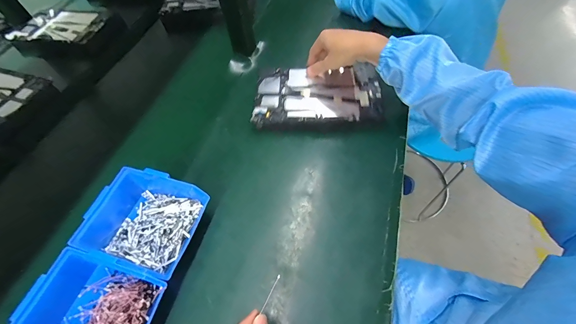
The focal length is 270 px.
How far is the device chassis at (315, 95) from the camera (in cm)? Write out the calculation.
Edges: (254, 101), (381, 92)
Physical size ≈ 24.7 cm
Size in the image = √((381 - 254)² + (101 - 92)²) = 127 px
Distance from the camera = focal length × physical size / size in the image = 270 × 24.7 / 127 = 52.5 cm
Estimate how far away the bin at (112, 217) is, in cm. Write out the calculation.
Edges: (97, 196), (190, 240)
Physical size ≈ 14.9 cm
Size in the image = √((190 - 97)² + (240 - 196)²) = 103 px
Distance from the camera = focal length × physical size / size in the image = 270 × 14.9 / 103 = 39.1 cm
